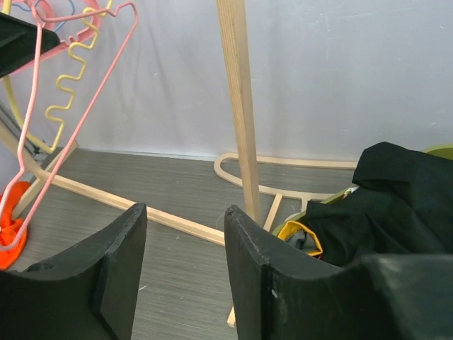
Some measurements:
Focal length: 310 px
Input: Am I, at my fingertips, closer than 44 centimetres to the black fabric seen at <417, 210>? (yes/no)
Output: Yes.
